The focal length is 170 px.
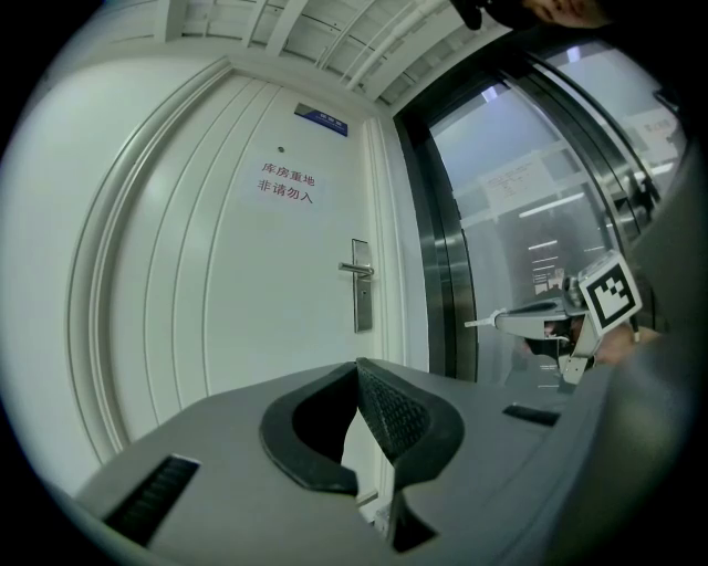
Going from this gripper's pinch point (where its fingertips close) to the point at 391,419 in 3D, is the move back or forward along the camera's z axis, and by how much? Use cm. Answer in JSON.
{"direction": "back", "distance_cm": 4.0}

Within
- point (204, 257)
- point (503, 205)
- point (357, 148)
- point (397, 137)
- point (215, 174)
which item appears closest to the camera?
point (204, 257)

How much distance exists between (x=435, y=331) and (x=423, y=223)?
53.8cm

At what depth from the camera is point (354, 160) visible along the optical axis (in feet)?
2.292

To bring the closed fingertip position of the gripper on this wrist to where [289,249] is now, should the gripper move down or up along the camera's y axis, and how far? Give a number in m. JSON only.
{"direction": "up", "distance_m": 0.147}

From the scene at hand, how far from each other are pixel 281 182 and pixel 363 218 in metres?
0.335

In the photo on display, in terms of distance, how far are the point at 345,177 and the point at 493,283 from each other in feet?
2.623

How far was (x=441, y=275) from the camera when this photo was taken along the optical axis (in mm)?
735

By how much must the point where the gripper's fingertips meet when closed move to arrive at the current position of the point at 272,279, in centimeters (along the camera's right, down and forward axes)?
(-23.6, -5.9, 31.3)

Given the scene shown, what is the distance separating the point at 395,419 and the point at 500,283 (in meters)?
0.806

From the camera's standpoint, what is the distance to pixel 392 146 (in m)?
0.881

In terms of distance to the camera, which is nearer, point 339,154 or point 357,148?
point 339,154

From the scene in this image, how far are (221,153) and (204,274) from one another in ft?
1.326

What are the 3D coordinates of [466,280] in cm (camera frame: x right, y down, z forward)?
(52.5, -0.5, 71.7)

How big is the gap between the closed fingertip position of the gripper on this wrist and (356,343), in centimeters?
45.0

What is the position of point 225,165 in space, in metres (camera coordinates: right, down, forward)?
(-0.408, -0.360, 0.372)

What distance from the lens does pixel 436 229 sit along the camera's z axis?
0.791 meters

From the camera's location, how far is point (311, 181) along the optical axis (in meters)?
0.544

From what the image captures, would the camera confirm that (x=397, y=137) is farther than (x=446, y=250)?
Yes

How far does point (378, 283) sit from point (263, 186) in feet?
1.674

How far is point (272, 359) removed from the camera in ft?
1.254

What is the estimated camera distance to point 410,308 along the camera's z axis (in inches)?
26.34

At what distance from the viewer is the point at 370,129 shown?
2.584ft

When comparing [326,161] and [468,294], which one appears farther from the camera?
[468,294]

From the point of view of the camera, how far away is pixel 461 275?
737 mm

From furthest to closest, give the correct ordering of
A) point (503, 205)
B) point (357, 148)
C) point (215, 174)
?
point (357, 148)
point (503, 205)
point (215, 174)

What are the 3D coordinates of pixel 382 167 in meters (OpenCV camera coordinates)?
(0.126, -0.570, 0.733)
